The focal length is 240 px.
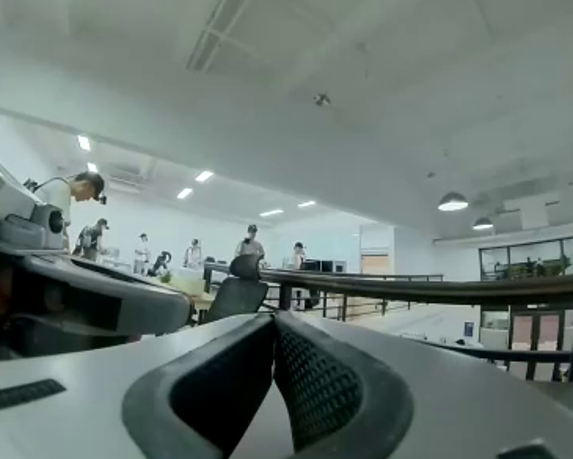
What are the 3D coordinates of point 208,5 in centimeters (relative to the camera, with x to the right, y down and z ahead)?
(-81.6, -229.8, 174.0)

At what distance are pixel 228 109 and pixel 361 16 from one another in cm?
208.9

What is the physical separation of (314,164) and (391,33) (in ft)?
7.260

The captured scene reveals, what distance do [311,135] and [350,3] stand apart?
209.3cm

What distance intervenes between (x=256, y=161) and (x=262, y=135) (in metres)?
0.403

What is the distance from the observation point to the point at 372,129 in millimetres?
3986

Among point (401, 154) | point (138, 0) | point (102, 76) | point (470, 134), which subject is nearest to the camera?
point (138, 0)

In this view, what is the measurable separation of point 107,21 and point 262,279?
3464mm

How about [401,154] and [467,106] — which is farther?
[401,154]

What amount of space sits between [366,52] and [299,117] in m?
1.463

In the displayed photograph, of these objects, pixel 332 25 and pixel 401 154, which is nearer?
pixel 332 25

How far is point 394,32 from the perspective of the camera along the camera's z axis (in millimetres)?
2088

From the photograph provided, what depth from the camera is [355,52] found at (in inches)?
97.37

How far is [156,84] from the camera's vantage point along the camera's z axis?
2.465 metres

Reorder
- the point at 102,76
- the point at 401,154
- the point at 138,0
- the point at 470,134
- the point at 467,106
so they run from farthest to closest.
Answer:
1. the point at 401,154
2. the point at 470,134
3. the point at 467,106
4. the point at 102,76
5. the point at 138,0

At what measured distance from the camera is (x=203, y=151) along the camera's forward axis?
2870 mm

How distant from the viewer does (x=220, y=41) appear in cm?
221.8

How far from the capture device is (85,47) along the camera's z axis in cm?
191.7

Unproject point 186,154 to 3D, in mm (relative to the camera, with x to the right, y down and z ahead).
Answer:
(-1279, -926, 2754)

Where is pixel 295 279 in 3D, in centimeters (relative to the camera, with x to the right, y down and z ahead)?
(5.8, 30.5, 145.9)

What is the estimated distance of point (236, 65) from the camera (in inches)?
109.30

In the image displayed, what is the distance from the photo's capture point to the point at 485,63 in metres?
2.165

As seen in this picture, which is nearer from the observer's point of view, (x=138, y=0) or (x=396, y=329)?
(x=138, y=0)
